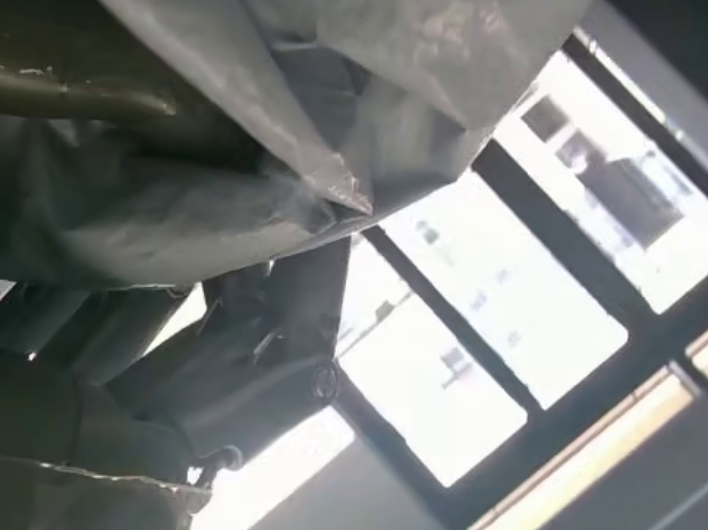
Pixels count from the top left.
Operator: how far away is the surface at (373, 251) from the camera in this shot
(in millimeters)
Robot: 2839 mm.
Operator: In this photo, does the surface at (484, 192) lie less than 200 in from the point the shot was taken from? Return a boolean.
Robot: True
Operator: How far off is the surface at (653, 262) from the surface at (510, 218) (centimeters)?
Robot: 58 cm.
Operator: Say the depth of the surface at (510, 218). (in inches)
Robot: 109 in.
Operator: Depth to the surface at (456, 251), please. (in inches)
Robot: 110 in.
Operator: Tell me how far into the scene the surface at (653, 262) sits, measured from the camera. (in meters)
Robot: 2.72 m.
